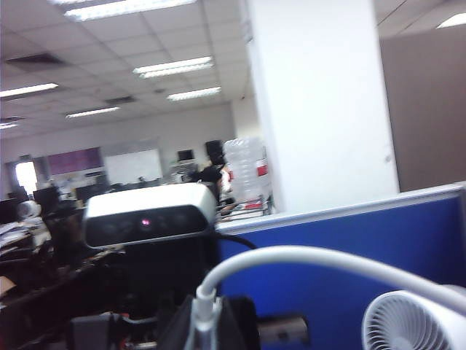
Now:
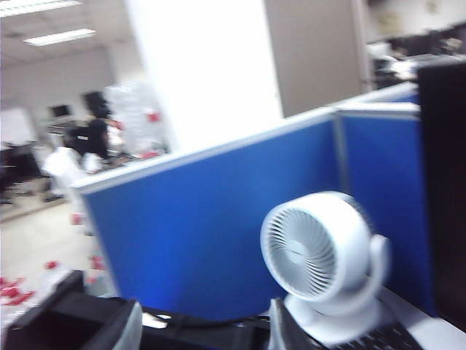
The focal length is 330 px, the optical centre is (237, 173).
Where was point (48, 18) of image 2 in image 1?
[187, 78]
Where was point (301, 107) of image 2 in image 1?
[422, 174]
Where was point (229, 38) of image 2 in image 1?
[345, 100]
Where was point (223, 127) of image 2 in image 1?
[329, 187]
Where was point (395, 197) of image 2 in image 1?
out of view
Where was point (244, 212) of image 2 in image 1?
[342, 289]
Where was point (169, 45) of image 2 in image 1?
[285, 106]
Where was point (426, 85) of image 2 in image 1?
out of view
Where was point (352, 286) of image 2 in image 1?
out of view
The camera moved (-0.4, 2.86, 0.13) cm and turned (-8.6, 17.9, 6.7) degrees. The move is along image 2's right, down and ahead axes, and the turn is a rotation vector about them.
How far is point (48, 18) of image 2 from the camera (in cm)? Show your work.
Same point in image 1: (187, 78)
Lens distortion: small
With the camera's turn undone = (187, 78) rotated by (8.6, -17.9, -6.7) degrees = (49, 21)
Disparity in y = 21 − 18 = 3 px, too small to triangulate
Depth ≈ 468.7 cm
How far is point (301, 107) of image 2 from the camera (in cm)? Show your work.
Same point in image 1: (422, 174)
Lens distortion: small
With the camera's turn undone = (422, 174) rotated by (8.6, -17.9, -6.7) degrees = (301, 113)
Disparity in y = 113 − 107 = 6 px, too small to triangulate
Depth ≈ 177.4 cm
